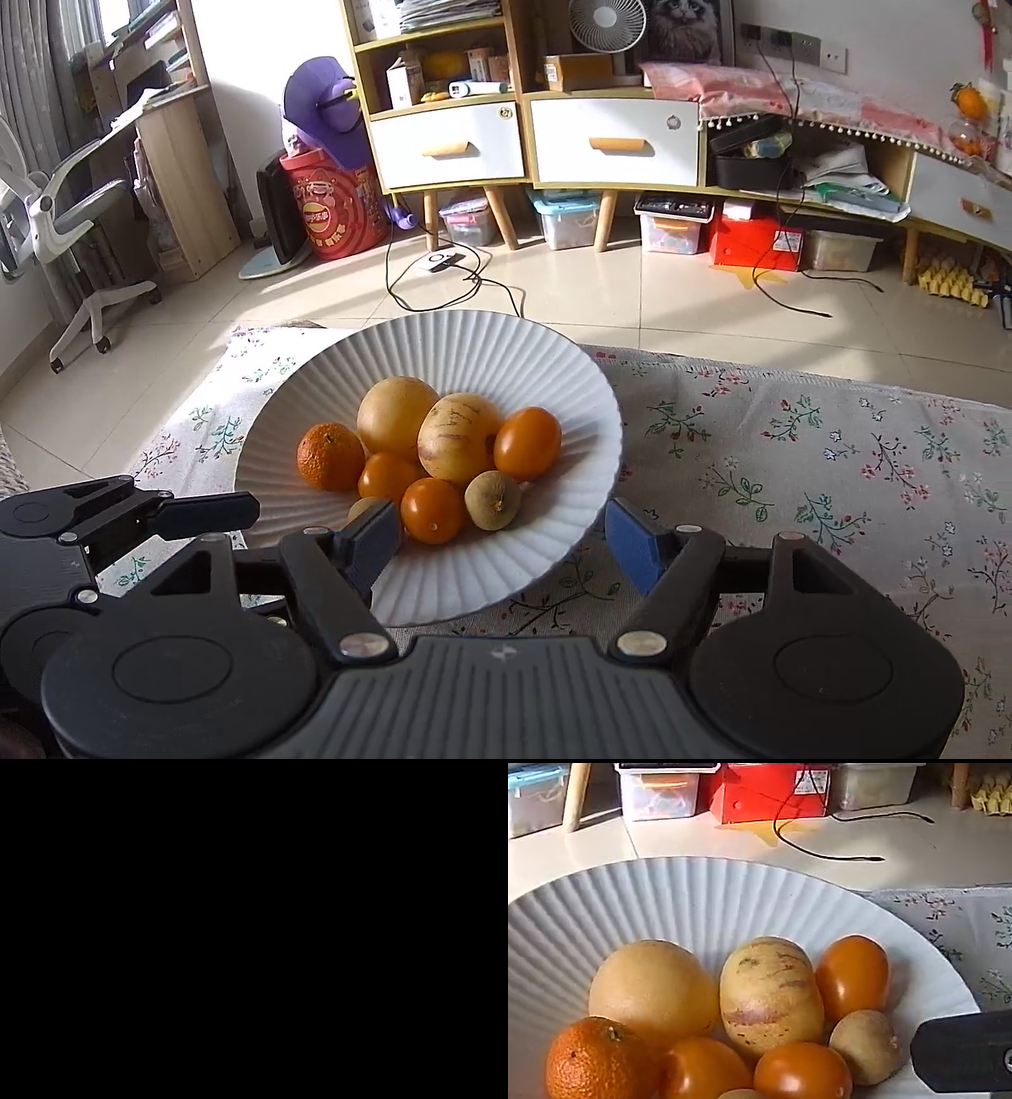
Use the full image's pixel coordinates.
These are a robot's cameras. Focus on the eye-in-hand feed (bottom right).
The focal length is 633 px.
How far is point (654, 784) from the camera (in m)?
1.089
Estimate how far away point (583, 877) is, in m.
0.280
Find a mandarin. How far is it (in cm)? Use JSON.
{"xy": [601, 1069], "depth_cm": 19.1}
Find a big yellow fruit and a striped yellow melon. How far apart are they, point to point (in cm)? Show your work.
Big yellow fruit: pixel (654, 992), depth ≈ 22.4 cm
Striped yellow melon: pixel (770, 994), depth ≈ 22.0 cm
Gap in the image plane ≈ 4.1 cm
Depth gap = 22.4 − 22.0 = 0.4 cm
Straight-line distance = √(gap in the image plane² + depth gap²) = √(4.1² + 0.4²) = 4.1 cm
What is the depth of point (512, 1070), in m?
0.208
